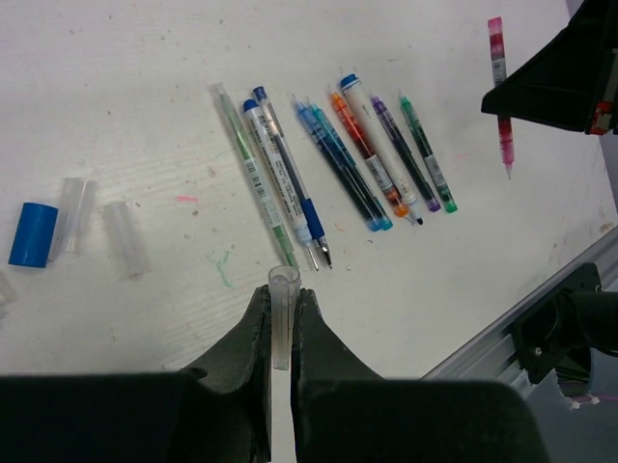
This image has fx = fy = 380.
How far is the blue cap at 37,219 located from the green pen at 408,111 (cm)? Roughly is fine.
=> Approximately 29 cm.
Estimate how far from the lens the blue cap at 37,219 is. In cm, please. Roughly is fine.
=> Approximately 18 cm.
What's the range from the camera to the green pen at 408,111 (cm)? Roughly is fine.
=> Approximately 34 cm.
how long is the blue cap at 37,219
In cm, please. Roughly is fine.
=> Approximately 3 cm.
